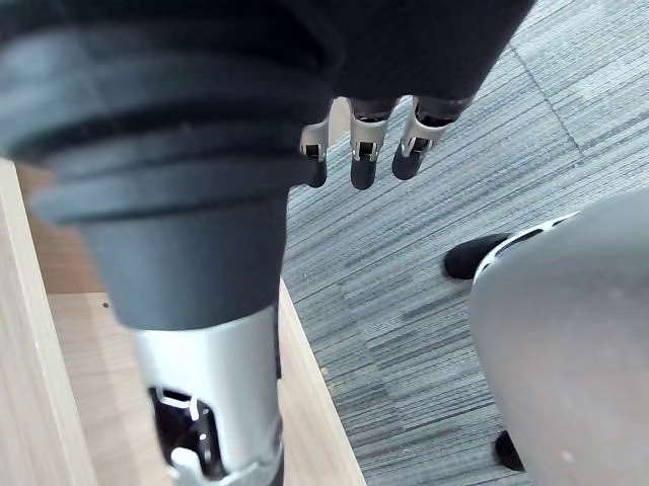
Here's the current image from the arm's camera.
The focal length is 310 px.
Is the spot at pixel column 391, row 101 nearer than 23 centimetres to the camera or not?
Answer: Yes.
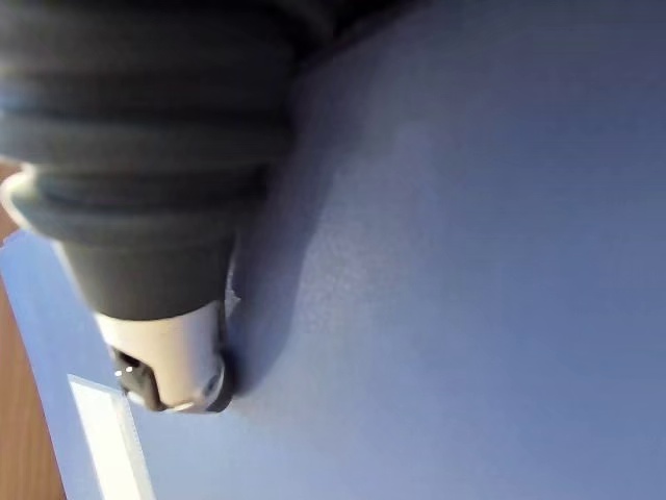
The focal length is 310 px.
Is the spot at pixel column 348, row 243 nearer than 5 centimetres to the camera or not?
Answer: No.
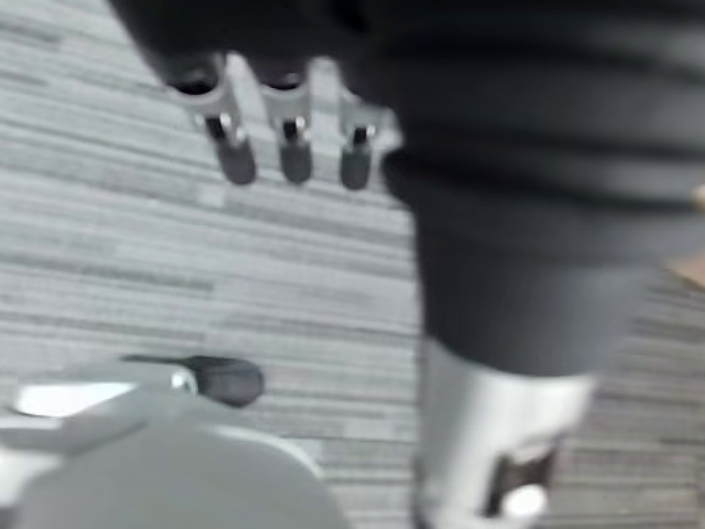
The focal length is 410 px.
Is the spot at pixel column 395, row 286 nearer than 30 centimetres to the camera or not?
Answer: No.
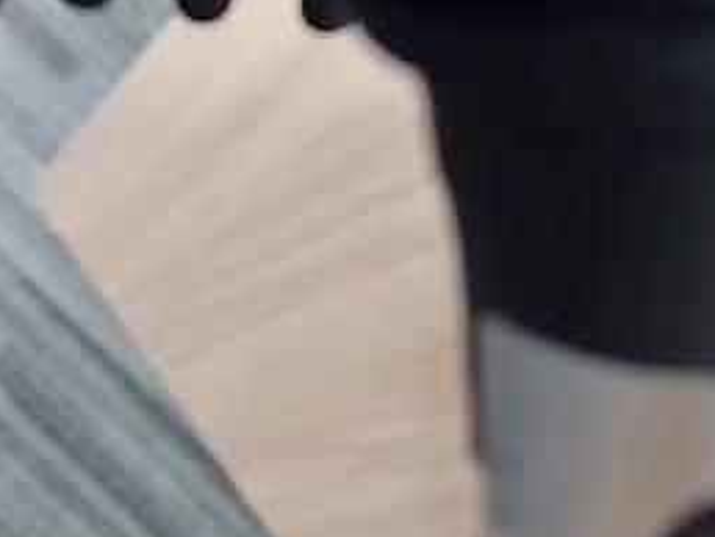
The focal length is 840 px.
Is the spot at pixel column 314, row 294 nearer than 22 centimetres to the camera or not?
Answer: No.
